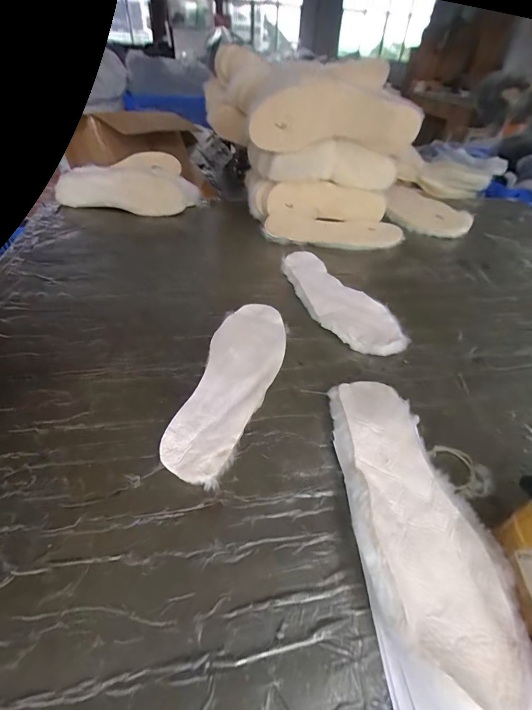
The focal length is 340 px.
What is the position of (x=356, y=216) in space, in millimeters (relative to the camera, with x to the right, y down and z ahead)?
(192, -294, 727)

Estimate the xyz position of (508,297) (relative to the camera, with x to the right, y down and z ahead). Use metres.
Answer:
(0.415, -0.098, 0.584)

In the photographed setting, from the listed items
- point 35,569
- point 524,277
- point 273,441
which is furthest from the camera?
point 524,277

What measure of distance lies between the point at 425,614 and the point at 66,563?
26.5cm

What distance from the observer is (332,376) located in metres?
0.427

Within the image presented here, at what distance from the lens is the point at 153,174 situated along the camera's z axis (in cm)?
76.0

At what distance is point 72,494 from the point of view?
0.994 ft

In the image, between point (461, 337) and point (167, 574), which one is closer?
point (167, 574)

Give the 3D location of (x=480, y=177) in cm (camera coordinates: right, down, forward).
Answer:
(59.4, -49.2, 94.8)

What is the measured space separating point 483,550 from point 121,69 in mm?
2885

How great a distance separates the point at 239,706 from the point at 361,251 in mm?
667

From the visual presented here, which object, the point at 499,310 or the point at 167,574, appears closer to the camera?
the point at 167,574

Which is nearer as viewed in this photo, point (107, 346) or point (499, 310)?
point (107, 346)

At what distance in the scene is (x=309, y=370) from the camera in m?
0.436

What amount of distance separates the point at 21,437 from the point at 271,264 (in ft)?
1.499

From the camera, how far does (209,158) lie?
0.927 meters

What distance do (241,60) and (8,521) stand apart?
866mm

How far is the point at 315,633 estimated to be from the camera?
244 millimetres

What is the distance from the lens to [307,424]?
0.377 meters

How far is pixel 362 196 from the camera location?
27.91 inches

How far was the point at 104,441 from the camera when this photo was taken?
1.120 feet

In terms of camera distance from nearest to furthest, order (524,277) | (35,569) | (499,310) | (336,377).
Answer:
1. (35,569)
2. (336,377)
3. (499,310)
4. (524,277)

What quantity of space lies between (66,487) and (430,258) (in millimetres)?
723
